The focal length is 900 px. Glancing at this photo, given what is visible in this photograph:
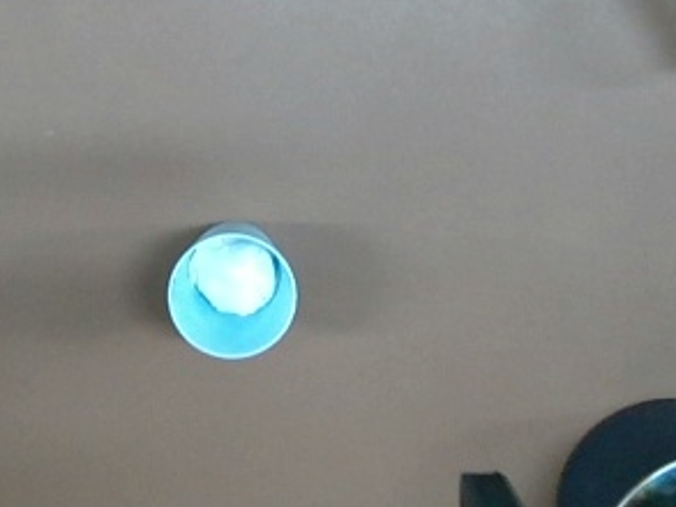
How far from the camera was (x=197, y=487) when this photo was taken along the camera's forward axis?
0.648 metres

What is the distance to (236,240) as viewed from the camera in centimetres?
57.4

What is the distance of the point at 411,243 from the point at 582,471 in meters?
0.196

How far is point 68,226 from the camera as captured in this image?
0.592 m

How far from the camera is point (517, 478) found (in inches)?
26.26

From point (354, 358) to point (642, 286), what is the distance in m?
0.204

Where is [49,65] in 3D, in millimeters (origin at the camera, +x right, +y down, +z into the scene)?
(-189, -123, 563)

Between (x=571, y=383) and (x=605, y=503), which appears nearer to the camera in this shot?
(x=605, y=503)

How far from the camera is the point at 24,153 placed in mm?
576

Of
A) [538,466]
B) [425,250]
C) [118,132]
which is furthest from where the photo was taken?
[538,466]

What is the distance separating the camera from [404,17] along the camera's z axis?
0.575 metres

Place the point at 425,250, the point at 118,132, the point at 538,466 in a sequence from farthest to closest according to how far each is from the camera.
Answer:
1. the point at 538,466
2. the point at 425,250
3. the point at 118,132

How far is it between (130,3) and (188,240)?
16.3cm

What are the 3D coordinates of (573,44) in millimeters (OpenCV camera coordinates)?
(153, -138, 589)

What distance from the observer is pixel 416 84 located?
0.587 meters

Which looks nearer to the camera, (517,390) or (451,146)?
(451,146)

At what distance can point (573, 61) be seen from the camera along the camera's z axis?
59.2 cm

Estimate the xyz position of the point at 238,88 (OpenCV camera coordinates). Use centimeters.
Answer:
(-6.6, -10.9, 57.8)

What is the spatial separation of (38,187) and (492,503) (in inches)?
19.75

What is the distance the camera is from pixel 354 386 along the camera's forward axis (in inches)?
25.14

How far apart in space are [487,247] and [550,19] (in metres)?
0.157

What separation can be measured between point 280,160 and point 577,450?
29.4cm

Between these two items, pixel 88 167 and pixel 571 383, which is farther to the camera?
pixel 571 383
